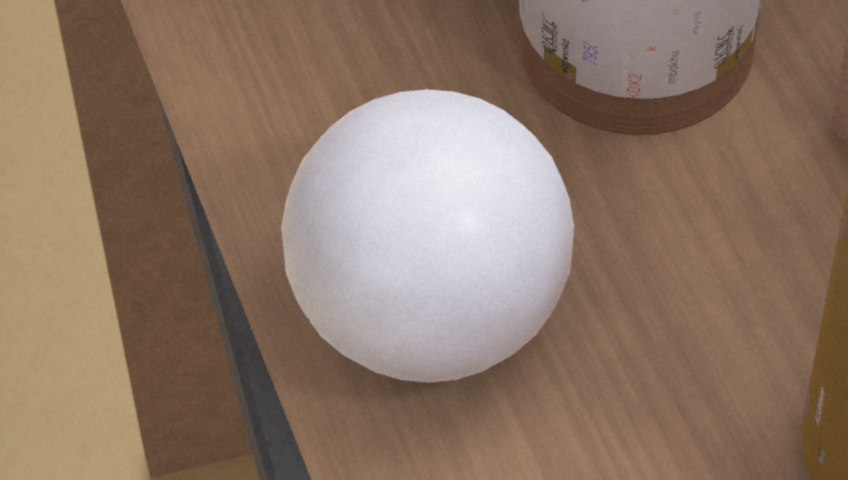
Q: distance pixel column 117, row 426 and the ball @ column 427, row 235
A: 1.032m
Q: distance pixel column 6, row 109 and pixel column 292, row 241
A: 1.158m
Q: distance pixel column 594, row 64 and pixel column 456, row 97
A: 0.060m
Q: distance pixel column 591, row 401 and pixel column 802, row 430
A: 0.050m
Q: What is the depth value of the ball @ column 427, row 235?
A: 0.576m
Q: Need to know if pixel column 802, row 430 is further from the camera than pixel column 6, row 109.
A: No
Q: What depth would a depth sensor at the camera report for pixel column 292, row 241?
A: 0.596m
Q: With pixel column 594, row 64 as zero, what's the depth of pixel column 117, row 426?
A: 0.938m
